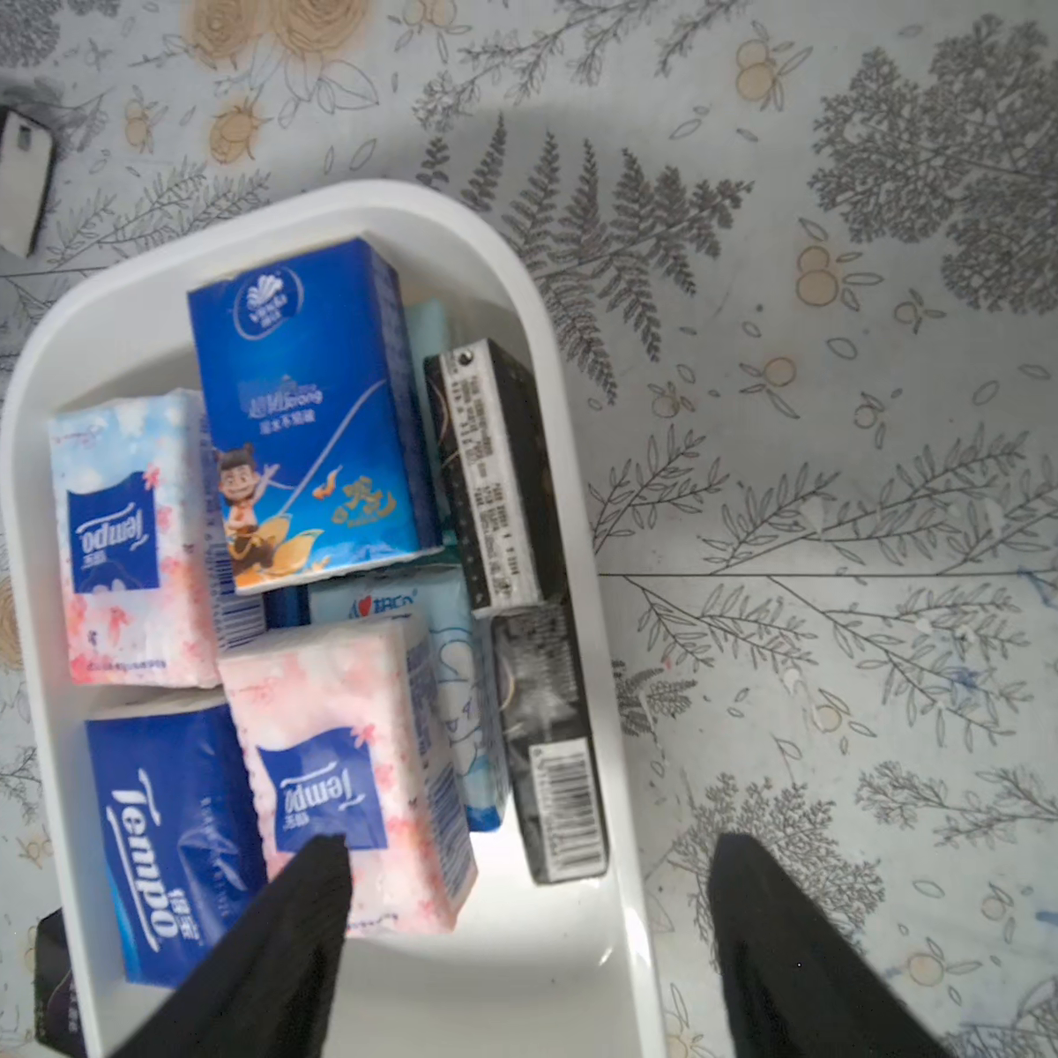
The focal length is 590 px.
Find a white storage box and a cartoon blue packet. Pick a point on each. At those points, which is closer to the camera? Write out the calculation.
White storage box: at (540, 975), depth ≈ 20.2 cm
Cartoon blue packet: at (300, 328), depth ≈ 14.5 cm
Compare the depths: 14.5 < 20.2
Closer: cartoon blue packet
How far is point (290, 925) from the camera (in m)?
0.074
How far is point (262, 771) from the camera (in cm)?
15.2
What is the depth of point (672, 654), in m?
0.186
